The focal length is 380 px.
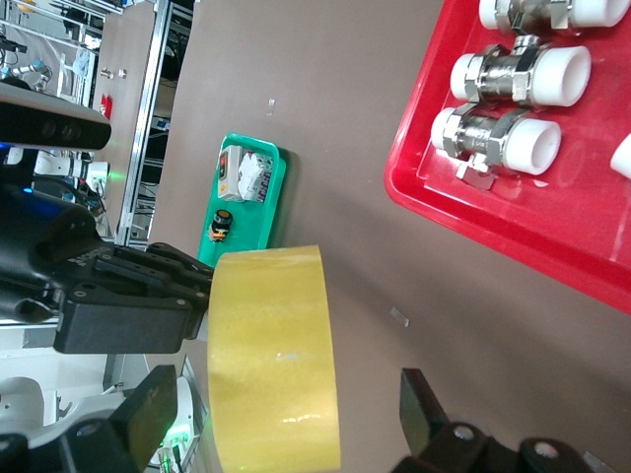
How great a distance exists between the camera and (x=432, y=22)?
1.392ft

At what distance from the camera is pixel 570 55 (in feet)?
0.87

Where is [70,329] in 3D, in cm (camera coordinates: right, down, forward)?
(-12.8, 4.7, 19.5)

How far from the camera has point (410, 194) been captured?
400mm

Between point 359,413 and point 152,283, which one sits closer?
point 152,283

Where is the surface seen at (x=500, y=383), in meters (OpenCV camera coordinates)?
(0.158, 0.127, 0.329)

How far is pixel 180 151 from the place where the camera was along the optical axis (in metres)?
1.16

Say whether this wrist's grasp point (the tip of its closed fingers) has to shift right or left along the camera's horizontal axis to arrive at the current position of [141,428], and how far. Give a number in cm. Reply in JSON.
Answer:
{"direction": "left", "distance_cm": 4.5}

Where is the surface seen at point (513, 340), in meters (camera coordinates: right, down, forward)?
(0.167, 0.088, 0.324)

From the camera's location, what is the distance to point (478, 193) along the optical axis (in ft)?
1.17

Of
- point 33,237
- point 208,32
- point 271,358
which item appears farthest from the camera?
point 208,32

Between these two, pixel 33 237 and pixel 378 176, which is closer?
pixel 33 237

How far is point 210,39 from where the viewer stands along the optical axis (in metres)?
1.04

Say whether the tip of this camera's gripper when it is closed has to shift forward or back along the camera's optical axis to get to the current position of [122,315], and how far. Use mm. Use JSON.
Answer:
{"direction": "forward", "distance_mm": 39}

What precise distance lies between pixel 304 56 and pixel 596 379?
23.30 inches

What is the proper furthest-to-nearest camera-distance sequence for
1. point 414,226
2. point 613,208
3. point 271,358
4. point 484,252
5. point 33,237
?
point 414,226
point 484,252
point 613,208
point 33,237
point 271,358

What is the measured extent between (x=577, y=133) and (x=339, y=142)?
0.31 meters

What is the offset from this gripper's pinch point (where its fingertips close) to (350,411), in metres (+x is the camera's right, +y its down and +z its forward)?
(0.051, 0.157, 0.310)

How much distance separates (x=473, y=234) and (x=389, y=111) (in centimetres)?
20.6

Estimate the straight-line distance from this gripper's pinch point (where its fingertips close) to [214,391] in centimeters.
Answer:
3.6

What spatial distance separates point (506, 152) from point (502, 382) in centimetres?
19.5

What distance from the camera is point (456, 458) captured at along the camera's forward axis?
95mm

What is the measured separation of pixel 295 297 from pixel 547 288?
0.822 ft

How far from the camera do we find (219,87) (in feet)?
3.10

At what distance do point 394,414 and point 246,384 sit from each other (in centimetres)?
33.0

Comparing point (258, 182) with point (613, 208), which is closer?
point (613, 208)

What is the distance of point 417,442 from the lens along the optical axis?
0.12 meters
